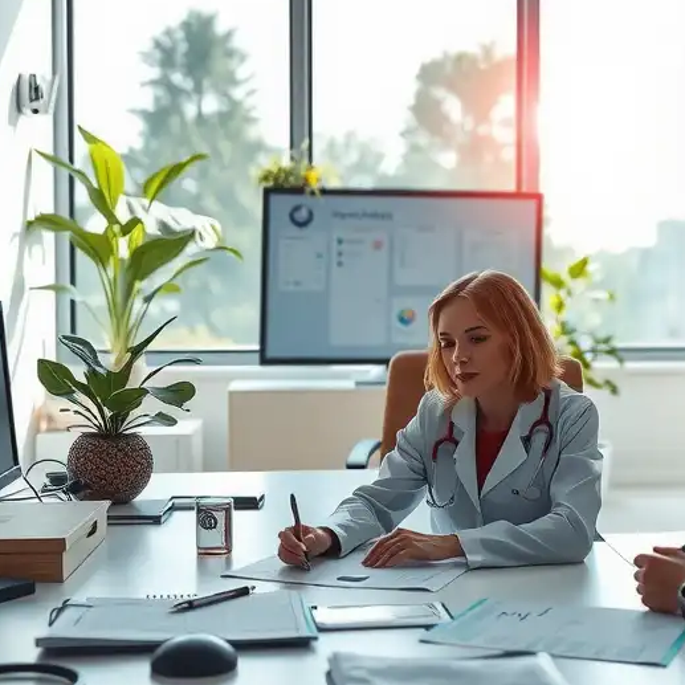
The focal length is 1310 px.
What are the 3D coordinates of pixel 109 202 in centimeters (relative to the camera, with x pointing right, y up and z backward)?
(-95, 58, -549)

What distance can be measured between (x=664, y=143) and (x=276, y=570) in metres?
4.90

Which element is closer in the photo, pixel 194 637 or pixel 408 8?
pixel 194 637

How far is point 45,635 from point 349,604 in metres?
0.38

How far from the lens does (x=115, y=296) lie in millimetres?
5471

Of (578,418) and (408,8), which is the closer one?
(578,418)

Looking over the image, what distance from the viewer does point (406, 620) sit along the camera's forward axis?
5.32 feet

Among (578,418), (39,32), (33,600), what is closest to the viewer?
(33,600)

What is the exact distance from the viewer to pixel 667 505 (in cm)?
562

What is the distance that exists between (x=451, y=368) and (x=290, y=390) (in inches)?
126

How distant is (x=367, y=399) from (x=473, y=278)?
3160 mm

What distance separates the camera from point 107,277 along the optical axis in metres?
5.51

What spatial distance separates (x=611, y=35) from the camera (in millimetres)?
6291

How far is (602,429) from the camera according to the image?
20.3ft

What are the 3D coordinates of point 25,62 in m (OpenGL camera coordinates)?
(-1.31, 1.17, -5.60)

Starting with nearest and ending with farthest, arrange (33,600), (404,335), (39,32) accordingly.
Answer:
(33,600) < (404,335) < (39,32)

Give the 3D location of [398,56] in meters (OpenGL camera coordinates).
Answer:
(0.27, 1.37, -6.25)

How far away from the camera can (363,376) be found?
221 inches

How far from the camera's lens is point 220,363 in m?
6.29

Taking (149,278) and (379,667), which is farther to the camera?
(149,278)

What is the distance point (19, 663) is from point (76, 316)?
4978mm

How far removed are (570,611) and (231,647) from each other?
431mm

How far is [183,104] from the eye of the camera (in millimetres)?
6235
